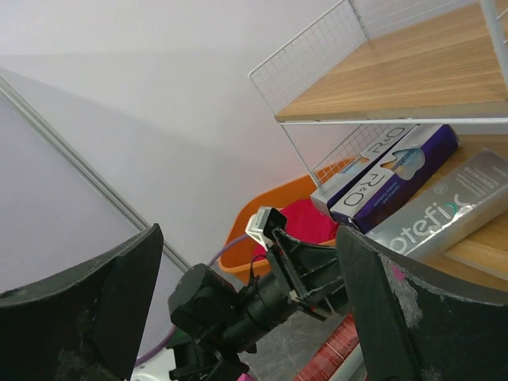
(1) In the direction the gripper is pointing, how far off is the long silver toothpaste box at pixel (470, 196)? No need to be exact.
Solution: 10 centimetres forward.
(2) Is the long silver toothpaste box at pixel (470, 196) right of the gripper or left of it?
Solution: Confirmed: right.
